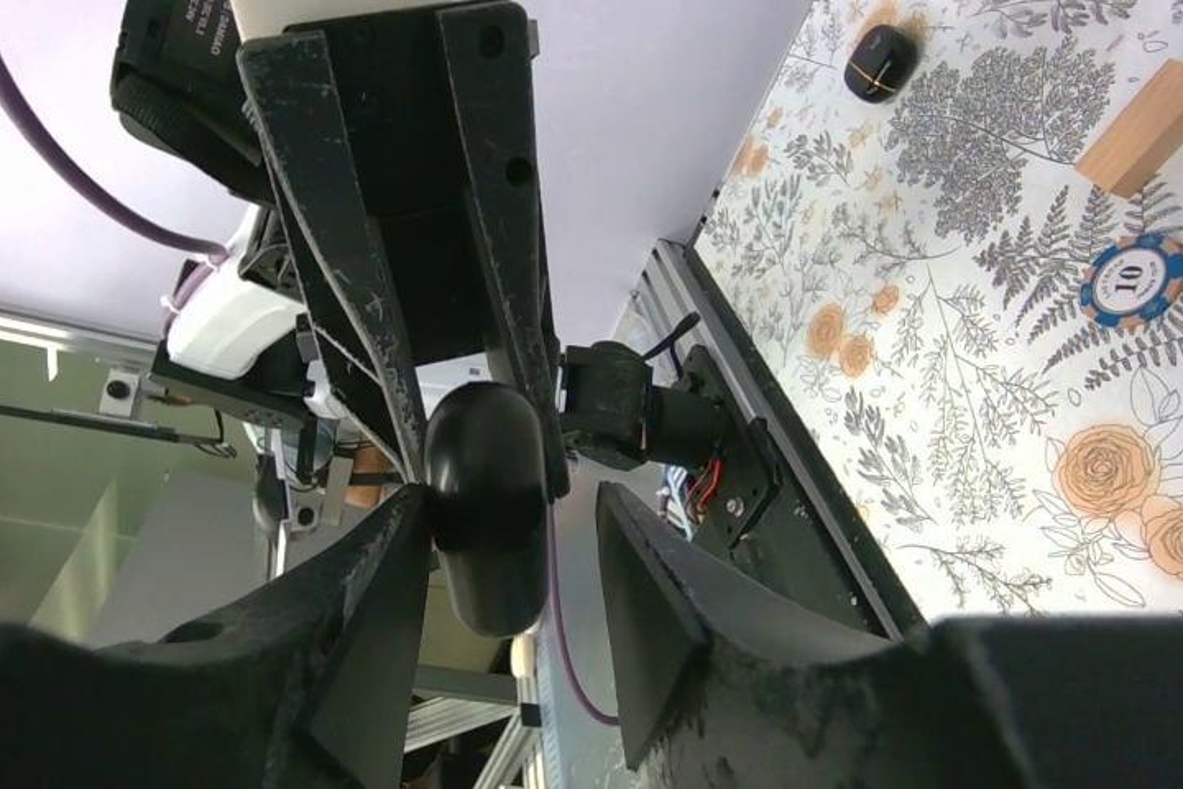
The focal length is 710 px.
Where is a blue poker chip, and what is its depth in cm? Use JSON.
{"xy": [1137, 275], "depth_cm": 29.4}
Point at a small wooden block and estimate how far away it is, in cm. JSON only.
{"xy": [1162, 115], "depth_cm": 29.0}
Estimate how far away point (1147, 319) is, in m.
0.29
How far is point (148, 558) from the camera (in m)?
2.43
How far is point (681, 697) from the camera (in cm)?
6.8
